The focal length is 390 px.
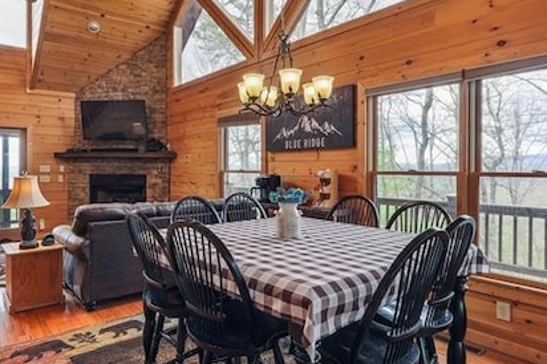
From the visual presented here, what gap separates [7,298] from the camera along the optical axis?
11.3ft

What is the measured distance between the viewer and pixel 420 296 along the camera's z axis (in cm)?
163

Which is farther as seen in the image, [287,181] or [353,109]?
[287,181]

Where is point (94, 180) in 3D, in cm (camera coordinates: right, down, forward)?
(-323, -4, 675)

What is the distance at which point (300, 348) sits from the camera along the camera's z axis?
146cm

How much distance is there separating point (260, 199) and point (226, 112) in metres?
1.72

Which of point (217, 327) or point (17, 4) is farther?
point (17, 4)

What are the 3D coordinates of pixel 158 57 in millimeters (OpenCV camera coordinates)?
(-2158, -2320, 7070)

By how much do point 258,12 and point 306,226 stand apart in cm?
351

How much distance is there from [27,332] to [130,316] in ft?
2.63

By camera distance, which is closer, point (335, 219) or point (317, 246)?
point (317, 246)

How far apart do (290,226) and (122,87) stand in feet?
18.9

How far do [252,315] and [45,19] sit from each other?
5787mm

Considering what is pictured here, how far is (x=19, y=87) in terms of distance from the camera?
6.16 m

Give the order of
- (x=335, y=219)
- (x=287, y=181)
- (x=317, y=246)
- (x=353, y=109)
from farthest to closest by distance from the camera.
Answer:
(x=287, y=181) → (x=353, y=109) → (x=335, y=219) → (x=317, y=246)

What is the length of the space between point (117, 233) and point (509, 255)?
3227mm

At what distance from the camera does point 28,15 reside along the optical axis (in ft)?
20.0

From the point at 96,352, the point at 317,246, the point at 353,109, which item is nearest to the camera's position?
the point at 317,246

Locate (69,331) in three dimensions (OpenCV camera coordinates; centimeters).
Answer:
(-163, 119, 299)

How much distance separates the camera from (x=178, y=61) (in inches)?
272

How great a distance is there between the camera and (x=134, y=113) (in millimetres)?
6787

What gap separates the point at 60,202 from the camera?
657 cm

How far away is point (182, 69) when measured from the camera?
6.90m
